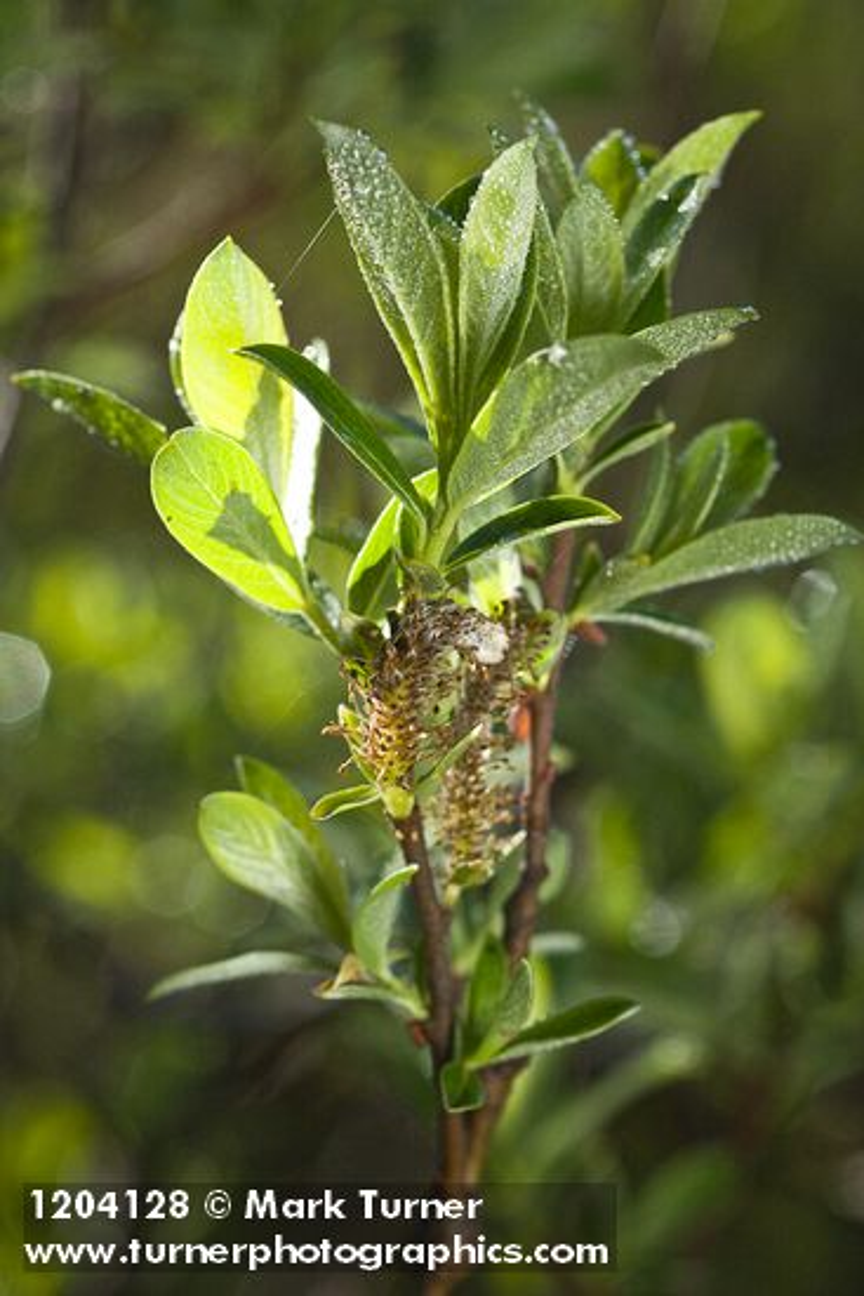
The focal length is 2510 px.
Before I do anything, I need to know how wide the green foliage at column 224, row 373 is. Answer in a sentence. The estimated width of the green foliage at column 224, row 373 is 0.012 m.
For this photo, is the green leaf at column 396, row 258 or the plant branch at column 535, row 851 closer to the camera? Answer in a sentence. Of the plant branch at column 535, row 851 and the green leaf at column 396, row 258, the one nearer the lens is the green leaf.
